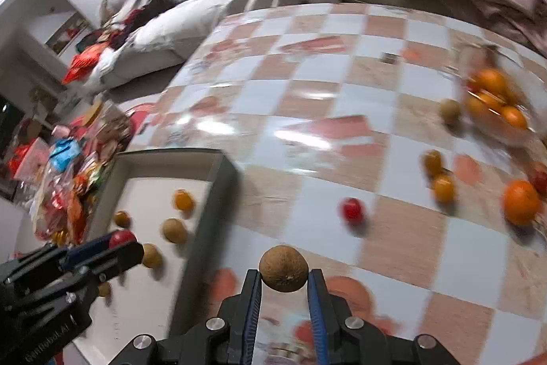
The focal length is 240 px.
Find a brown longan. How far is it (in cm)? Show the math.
Pixel: (283, 269)
Edges: (265, 251), (301, 287)
Size in the image = sqrt((301 - 265)^2 + (287 - 251)^2) = 51 px
Actual size: about 2.6 cm
Distance from the camera = focal length * actual size / size in the image = 240 * 2.6 / 51 = 12.2 cm
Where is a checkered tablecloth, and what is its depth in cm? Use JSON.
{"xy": [320, 104], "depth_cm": 24.0}
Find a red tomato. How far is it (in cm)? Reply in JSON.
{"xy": [352, 209], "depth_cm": 17.9}
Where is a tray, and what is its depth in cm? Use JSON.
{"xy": [209, 199], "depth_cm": 20.8}
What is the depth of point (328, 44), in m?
0.276
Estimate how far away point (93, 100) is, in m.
1.936
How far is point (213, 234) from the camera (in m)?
0.222
